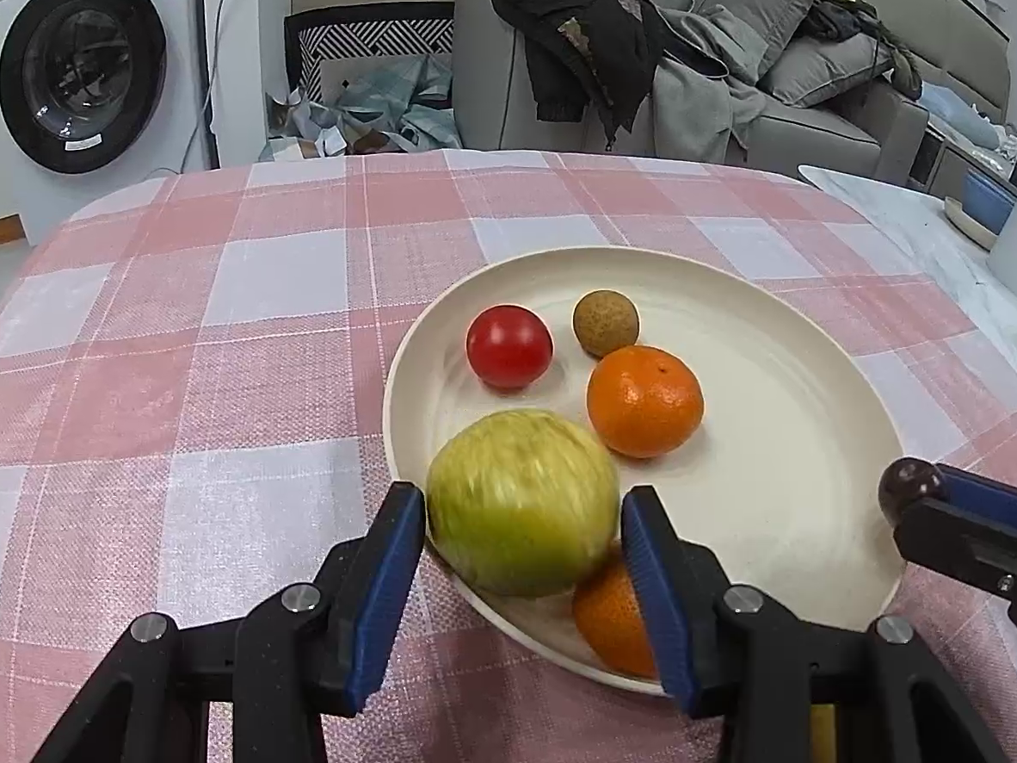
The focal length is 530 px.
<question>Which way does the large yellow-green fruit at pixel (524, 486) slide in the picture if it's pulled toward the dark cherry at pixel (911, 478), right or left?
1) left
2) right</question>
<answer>2</answer>
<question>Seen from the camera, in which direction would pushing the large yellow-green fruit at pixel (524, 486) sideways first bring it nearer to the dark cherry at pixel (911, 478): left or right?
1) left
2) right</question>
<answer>2</answer>
